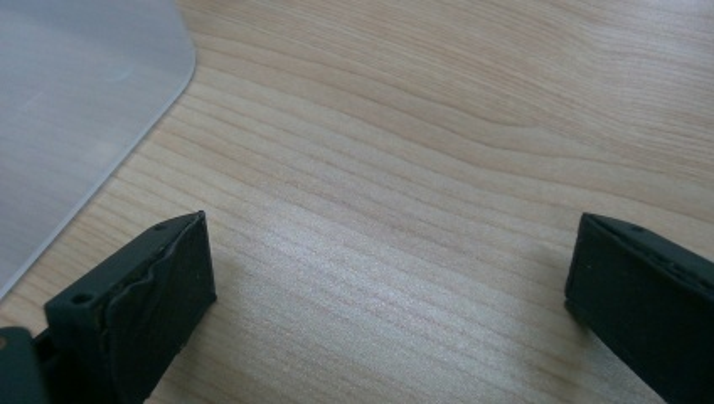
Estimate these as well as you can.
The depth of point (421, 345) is 91 mm.
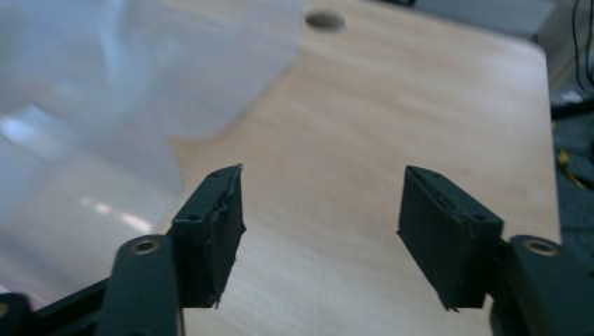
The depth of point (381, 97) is 284 mm.
